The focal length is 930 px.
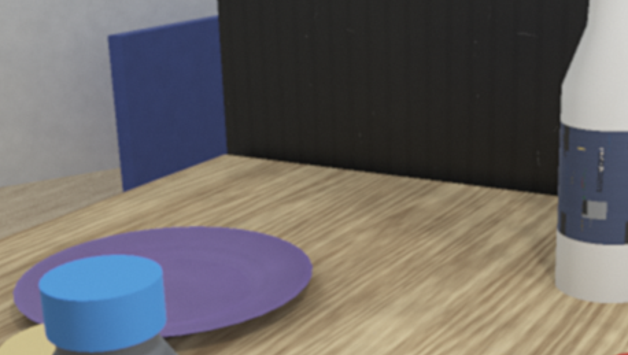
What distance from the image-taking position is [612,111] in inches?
23.14

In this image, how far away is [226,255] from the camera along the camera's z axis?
0.710 meters

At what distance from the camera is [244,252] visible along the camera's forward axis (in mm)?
707

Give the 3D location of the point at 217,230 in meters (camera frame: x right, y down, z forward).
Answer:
(-0.078, 0.043, 0.744)

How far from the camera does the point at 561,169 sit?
0.626m

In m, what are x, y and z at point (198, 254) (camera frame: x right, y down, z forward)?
(-0.090, 0.060, 0.718)

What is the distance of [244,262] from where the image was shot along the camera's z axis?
69.5 centimetres

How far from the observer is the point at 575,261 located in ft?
2.051

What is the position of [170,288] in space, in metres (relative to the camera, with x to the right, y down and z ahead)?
(-0.102, 0.079, 0.658)

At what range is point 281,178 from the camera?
0.941m

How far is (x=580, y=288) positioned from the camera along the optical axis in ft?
2.056

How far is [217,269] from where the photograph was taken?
692mm
